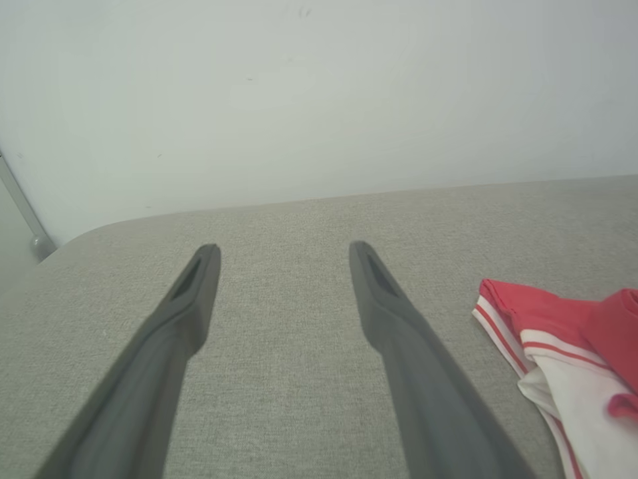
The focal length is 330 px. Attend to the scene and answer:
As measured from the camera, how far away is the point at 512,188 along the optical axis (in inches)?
18.27

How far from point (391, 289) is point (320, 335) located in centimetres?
18.3

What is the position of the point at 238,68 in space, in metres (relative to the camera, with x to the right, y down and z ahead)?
(-0.141, -0.304, 0.555)

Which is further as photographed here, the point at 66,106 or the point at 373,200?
the point at 66,106

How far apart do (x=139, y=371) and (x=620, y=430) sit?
0.235 metres

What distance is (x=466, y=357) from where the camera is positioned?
9.18 inches

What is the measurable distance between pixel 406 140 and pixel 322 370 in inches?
20.14

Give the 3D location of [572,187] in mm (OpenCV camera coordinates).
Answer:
(345, -71, 448)

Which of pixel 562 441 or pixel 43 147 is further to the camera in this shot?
pixel 43 147

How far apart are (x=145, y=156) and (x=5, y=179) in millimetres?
323

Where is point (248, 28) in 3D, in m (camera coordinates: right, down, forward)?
(-0.117, -0.356, 0.522)

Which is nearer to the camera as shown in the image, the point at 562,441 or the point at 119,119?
the point at 562,441

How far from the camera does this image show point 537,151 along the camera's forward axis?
0.641 metres

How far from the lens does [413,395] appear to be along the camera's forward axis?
0.064 m

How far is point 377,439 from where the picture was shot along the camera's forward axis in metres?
0.196

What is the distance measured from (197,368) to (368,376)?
12.5cm

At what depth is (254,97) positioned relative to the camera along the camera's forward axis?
0.582m

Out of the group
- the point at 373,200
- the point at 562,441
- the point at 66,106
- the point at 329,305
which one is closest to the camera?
the point at 562,441

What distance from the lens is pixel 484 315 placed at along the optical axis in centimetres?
24.4

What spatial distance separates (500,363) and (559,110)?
1.925 feet

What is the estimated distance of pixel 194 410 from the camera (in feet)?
0.700

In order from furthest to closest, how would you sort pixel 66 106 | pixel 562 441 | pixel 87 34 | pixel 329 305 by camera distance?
1. pixel 66 106
2. pixel 87 34
3. pixel 329 305
4. pixel 562 441

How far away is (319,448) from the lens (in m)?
0.193
